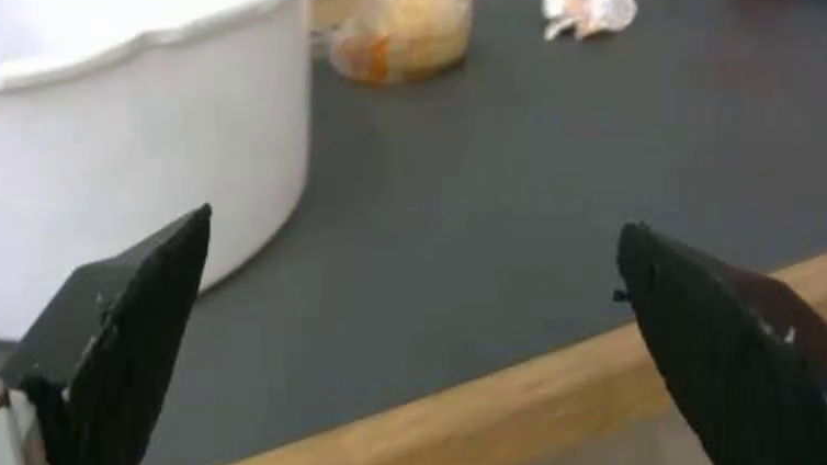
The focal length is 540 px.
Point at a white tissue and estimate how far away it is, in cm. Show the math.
Location: (586, 3)
Edge pixels: (542, 4), (634, 1)
Size in pixels = √((634 − 542)² + (4 − 1)²) = 92 px
True size ≈ 6.9 cm
Depth = focal length × true size / size in pixels = 540 × 6.9 / 92 = 40.5 cm
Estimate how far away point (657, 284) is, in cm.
11.0
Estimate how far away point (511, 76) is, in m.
0.375
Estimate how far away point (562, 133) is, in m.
0.304
